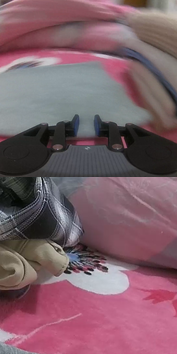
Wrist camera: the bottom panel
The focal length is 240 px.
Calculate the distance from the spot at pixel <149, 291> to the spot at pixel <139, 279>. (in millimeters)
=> 37 mm
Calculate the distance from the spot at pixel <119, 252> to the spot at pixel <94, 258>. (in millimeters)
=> 45 mm
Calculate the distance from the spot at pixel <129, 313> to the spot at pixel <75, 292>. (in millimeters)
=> 69 mm
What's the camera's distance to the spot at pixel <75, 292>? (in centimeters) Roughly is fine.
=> 29 cm
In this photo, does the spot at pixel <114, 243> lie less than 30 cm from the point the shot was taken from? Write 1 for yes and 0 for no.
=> 0
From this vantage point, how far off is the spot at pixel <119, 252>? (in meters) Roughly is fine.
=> 0.43 m
